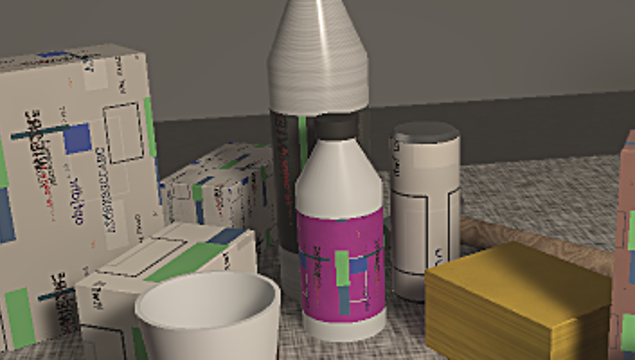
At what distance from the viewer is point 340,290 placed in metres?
0.660

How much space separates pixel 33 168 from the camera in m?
0.666

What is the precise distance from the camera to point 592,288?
1.954 ft

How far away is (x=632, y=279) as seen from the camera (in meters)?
0.508

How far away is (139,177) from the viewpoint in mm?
713

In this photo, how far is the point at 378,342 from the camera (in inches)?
26.30
